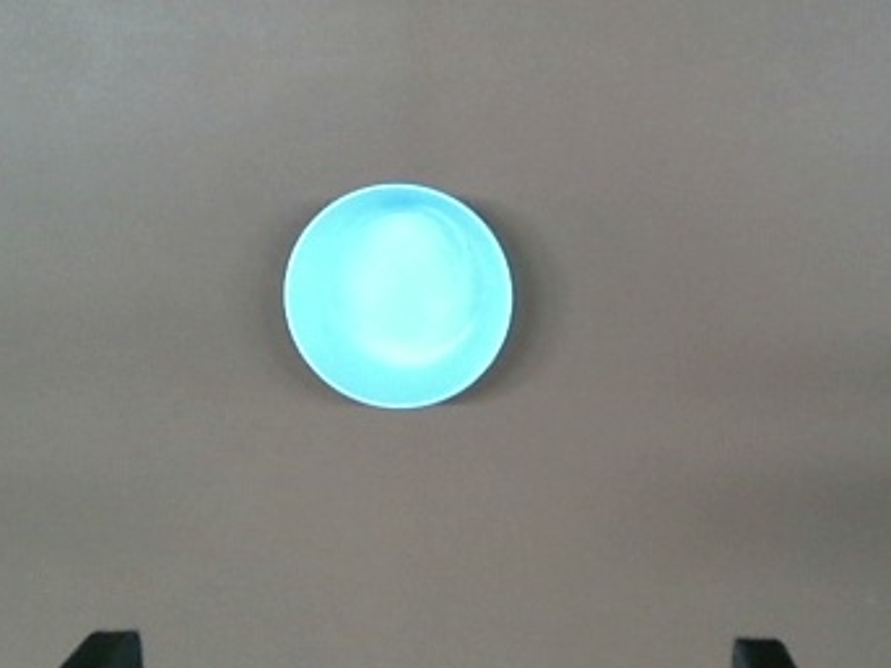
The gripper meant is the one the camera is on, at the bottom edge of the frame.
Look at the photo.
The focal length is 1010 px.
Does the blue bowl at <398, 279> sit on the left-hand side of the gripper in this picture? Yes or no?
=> yes
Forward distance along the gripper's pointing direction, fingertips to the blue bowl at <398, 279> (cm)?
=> 40.7cm
